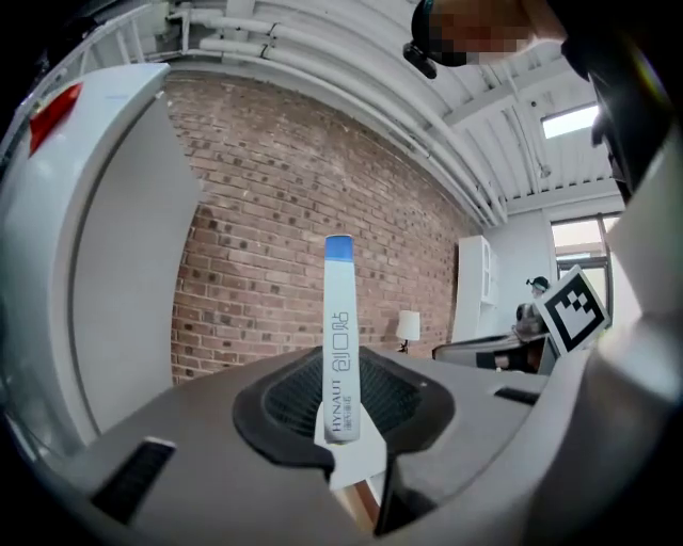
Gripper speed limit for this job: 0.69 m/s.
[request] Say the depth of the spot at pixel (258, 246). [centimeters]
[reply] Approx. 70.5 cm
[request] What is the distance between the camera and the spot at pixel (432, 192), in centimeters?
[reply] Approx. 144.6 cm
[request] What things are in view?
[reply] A slim white box with a blue end, a dark gripper, a brick wall, a lamp, white ceiling pipes, a black-and-white marker and a window are in view.
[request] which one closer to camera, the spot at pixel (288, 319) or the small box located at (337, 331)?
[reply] The small box located at (337, 331)
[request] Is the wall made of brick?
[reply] Yes, there is a brick wall behind the gripper.
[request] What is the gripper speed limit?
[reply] The gripper speed limit is 0.69 m/s.
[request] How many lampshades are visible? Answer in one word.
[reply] One
